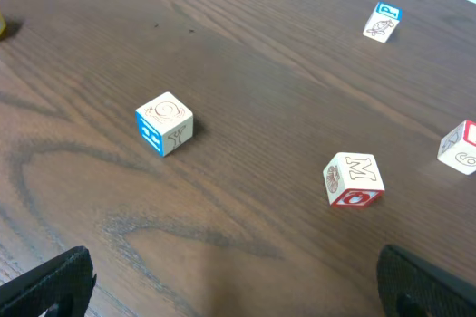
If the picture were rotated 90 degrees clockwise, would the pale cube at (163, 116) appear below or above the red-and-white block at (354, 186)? Above
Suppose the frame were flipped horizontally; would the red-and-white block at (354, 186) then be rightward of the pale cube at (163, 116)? No
